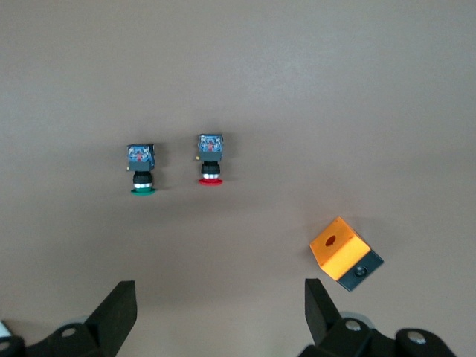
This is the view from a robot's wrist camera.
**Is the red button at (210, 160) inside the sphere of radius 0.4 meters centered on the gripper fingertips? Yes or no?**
Yes

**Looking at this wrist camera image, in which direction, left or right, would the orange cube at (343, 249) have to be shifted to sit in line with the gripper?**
Left

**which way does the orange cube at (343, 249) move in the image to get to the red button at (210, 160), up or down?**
Up

